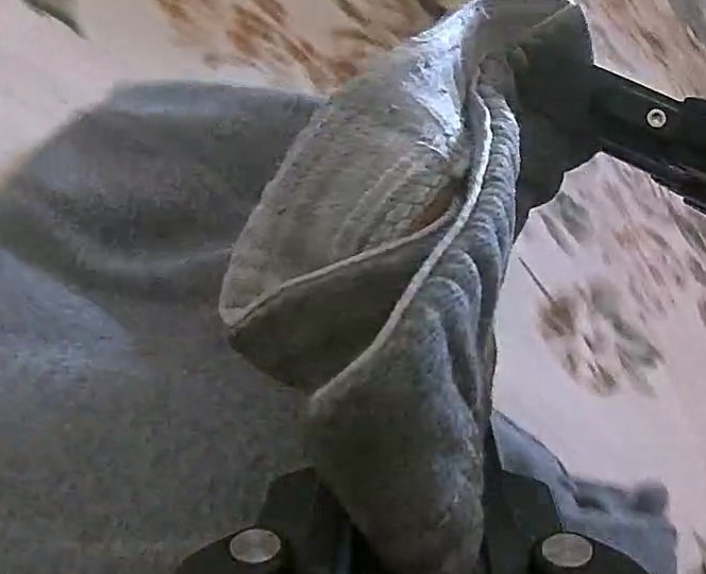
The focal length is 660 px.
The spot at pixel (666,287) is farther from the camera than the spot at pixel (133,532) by 41.5 cm.
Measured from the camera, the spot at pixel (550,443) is 38.8 cm away.
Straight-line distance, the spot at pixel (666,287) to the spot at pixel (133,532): 56.8 cm.
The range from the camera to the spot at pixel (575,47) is 15.7 cm.
